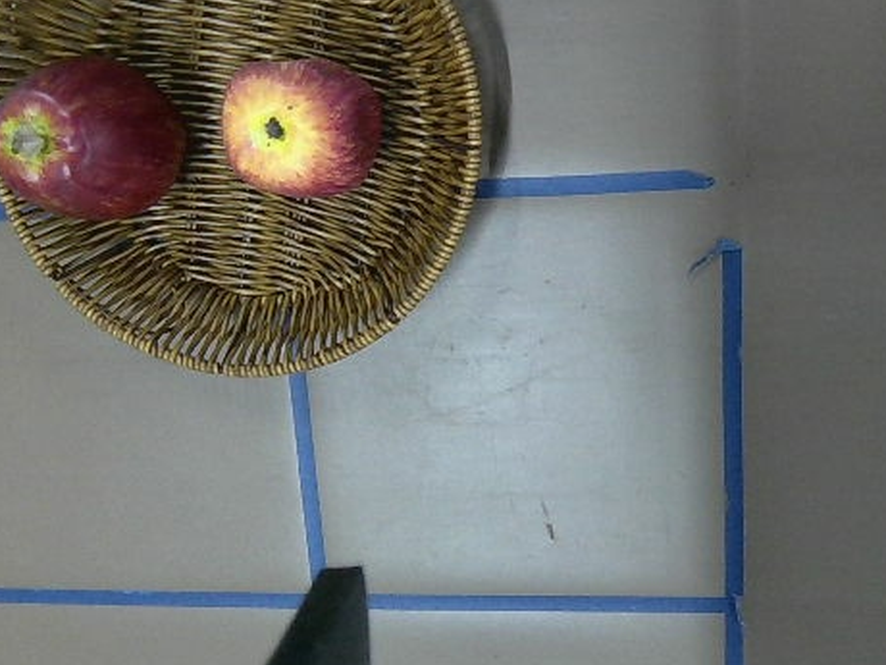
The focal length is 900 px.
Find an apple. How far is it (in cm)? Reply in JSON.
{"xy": [301, 118], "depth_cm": 39.5}
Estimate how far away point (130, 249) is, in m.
0.477
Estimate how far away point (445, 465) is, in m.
0.503
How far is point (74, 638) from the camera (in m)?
0.553
